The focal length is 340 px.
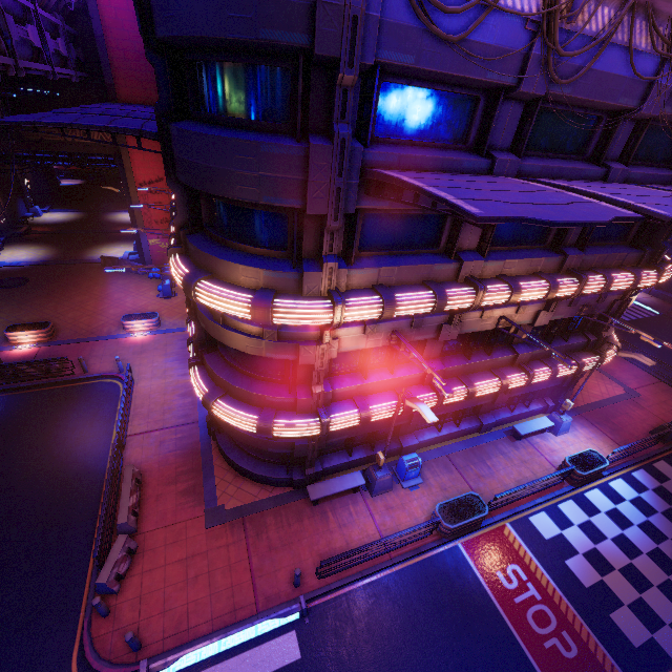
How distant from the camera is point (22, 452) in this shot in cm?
1500

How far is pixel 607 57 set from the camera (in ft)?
29.3

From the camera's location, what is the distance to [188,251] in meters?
10.8

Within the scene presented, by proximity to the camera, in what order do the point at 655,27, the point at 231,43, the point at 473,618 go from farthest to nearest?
1. the point at 473,618
2. the point at 655,27
3. the point at 231,43

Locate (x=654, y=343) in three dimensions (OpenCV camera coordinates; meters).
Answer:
(12.23, 0.30, 12.90)

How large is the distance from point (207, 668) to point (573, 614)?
489 inches

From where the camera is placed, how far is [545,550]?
13703 mm

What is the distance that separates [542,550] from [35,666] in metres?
17.5

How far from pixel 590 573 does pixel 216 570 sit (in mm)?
14258

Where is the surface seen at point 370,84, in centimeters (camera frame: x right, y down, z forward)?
(78, -576, 769)

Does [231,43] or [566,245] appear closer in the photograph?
[231,43]

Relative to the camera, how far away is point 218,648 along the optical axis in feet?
33.5

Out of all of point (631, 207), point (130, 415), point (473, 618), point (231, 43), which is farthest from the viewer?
point (130, 415)

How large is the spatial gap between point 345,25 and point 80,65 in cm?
2779

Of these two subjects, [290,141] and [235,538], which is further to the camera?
[235,538]

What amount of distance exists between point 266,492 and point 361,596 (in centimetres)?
526

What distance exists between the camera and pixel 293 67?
7102 millimetres

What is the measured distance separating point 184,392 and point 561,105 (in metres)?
20.1

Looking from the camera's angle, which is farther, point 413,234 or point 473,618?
point 473,618

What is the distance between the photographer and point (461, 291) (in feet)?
35.5

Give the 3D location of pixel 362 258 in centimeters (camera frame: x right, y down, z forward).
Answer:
(81, -233, 1012)

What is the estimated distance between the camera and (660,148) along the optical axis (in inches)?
493

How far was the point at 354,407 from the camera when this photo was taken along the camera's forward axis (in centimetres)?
1252
